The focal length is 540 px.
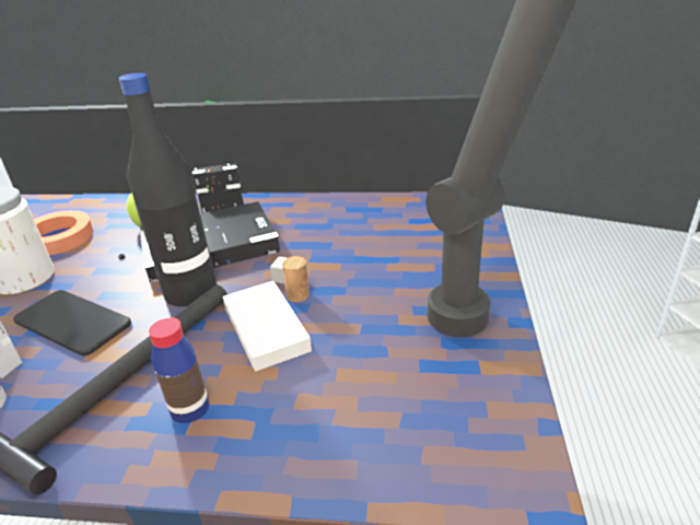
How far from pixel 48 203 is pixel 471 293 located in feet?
2.824

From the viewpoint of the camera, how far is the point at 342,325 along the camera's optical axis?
691 millimetres

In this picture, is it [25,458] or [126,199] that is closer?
[25,458]

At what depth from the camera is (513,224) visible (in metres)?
2.785

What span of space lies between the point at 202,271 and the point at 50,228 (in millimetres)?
406

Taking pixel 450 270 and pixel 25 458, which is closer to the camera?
pixel 25 458

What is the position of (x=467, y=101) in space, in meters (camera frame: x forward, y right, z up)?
(1.020, 0.222, 0.305)

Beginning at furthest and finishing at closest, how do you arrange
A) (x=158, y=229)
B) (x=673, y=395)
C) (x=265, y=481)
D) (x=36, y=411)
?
(x=673, y=395) → (x=158, y=229) → (x=36, y=411) → (x=265, y=481)

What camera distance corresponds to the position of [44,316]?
73.2cm

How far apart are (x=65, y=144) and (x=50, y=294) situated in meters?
0.524

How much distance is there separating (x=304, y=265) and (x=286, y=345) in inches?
5.04

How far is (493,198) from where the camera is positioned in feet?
1.907

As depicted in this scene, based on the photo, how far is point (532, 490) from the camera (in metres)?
0.481

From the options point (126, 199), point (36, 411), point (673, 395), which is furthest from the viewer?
point (673, 395)

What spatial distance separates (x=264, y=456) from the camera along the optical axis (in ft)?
1.734

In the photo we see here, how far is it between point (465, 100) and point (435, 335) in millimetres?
544

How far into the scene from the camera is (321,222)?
3.045 feet

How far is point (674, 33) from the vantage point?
2240 mm

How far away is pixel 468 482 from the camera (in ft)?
1.611

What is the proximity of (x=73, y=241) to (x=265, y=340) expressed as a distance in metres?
0.463

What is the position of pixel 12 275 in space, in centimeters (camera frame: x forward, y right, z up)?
(77.4, -48.4, -1.8)

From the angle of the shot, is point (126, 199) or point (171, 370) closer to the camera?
point (171, 370)

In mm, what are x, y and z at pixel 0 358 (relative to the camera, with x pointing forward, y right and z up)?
(639, -413, -113)
